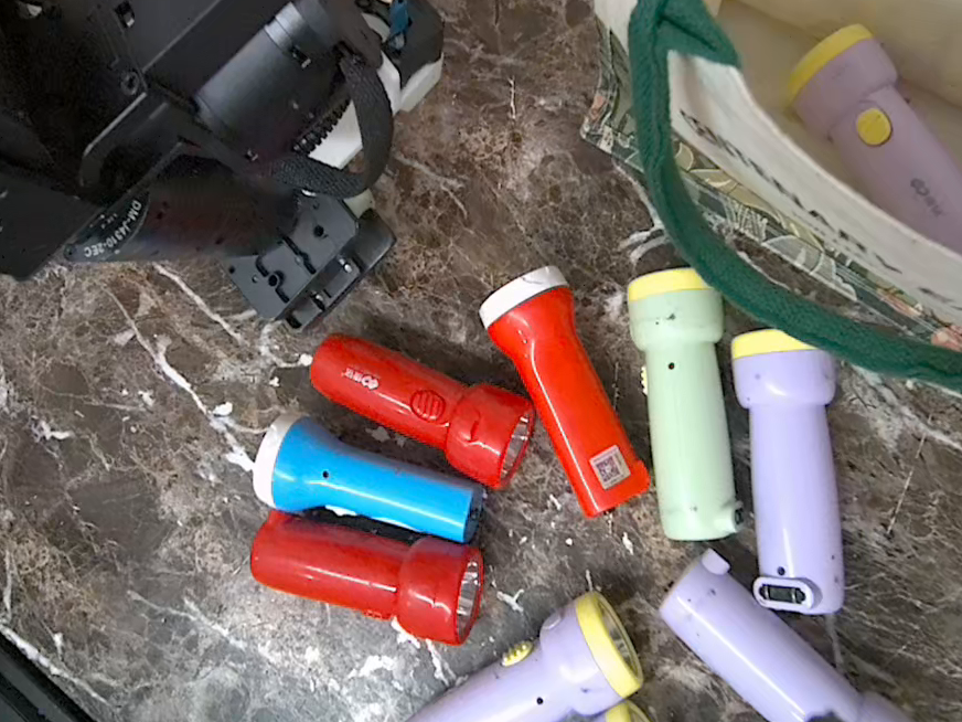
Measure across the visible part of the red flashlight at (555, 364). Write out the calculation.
Real size: about 11.4 cm
Opposite edges: (514, 281), (625, 502)
Size in the image = sqrt((625 - 514)^2 + (502 - 281)^2) = 247 px
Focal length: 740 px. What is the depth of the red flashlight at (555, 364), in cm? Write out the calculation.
Depth = focal length * real size / size in the image = 740 * 11.4 / 247 = 34.2 cm
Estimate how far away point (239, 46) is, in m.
0.212
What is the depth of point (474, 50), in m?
0.451
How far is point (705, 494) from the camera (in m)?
0.345
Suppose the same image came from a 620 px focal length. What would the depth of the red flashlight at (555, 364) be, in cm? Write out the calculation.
Depth = focal length * real size / size in the image = 620 * 11.4 / 247 = 28.6 cm
